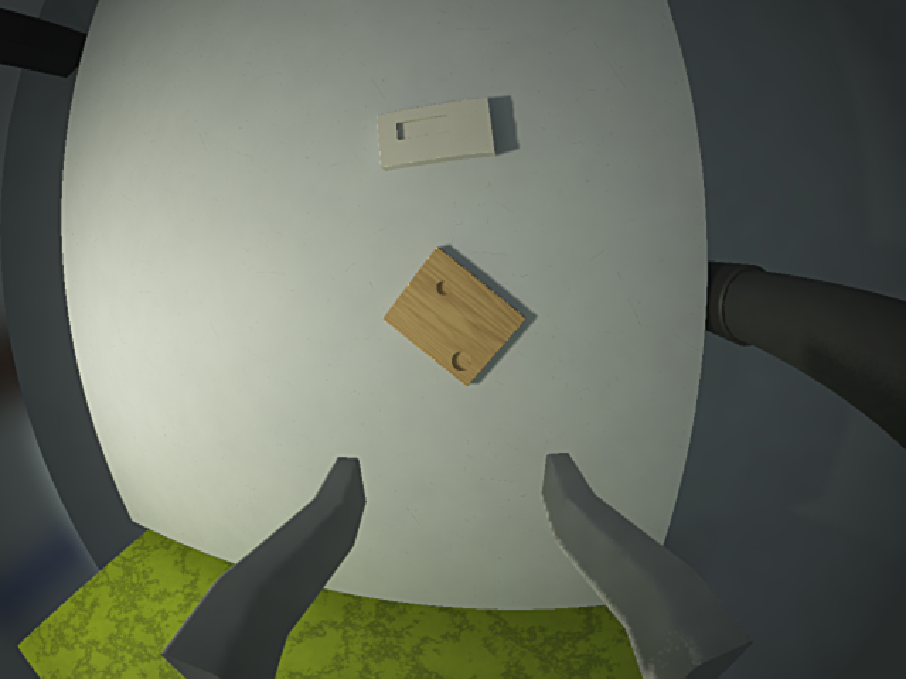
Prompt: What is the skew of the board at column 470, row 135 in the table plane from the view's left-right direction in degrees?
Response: 6 degrees

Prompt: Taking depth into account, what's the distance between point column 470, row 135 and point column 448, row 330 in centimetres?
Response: 19.6 cm

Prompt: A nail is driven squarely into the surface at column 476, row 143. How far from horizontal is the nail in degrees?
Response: 90 degrees

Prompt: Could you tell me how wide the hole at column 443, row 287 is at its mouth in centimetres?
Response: 1.5 cm

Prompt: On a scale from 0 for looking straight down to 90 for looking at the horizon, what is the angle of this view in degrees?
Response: 15 degrees

